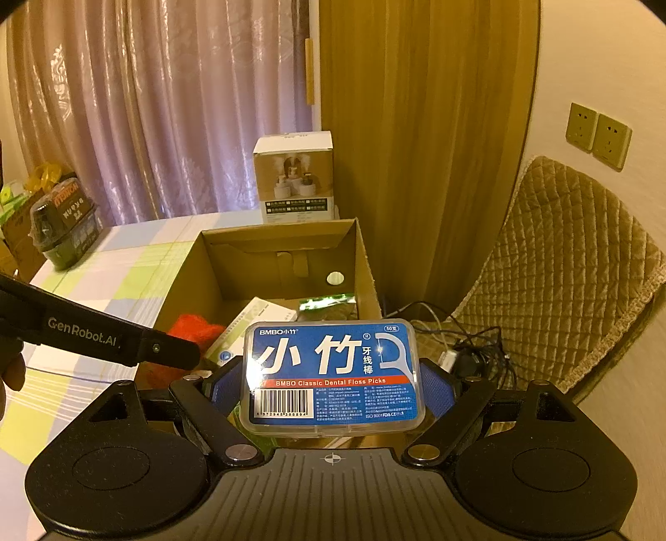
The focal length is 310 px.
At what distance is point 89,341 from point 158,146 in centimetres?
154.2

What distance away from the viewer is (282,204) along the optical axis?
1.714ft

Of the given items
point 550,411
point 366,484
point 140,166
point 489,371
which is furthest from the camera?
point 140,166

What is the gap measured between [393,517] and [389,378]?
78 mm

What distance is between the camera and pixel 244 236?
0.389m

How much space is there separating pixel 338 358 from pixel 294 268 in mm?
312

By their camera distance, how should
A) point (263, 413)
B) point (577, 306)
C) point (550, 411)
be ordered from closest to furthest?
1. point (550, 411)
2. point (263, 413)
3. point (577, 306)

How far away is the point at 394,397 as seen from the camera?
113mm

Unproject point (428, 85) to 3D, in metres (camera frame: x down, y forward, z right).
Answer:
(-0.413, 0.518, 0.199)

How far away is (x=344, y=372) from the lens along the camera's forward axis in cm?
11.8

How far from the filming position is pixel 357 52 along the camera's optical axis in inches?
18.53

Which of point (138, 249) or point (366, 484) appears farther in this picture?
point (138, 249)

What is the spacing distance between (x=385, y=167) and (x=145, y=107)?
4.071ft

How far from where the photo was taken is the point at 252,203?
5.055 ft

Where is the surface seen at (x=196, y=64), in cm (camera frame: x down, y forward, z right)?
(-102.0, 105.2, -61.4)

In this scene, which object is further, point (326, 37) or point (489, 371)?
point (489, 371)

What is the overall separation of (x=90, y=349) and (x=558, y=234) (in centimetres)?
67.2

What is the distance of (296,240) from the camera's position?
0.396m

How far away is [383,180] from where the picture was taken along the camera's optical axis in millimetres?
662

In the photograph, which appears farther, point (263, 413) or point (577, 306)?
point (577, 306)

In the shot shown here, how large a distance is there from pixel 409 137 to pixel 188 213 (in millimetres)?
1325

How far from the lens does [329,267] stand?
431 millimetres

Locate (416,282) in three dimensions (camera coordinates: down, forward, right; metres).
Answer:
(-0.017, 0.876, 0.245)
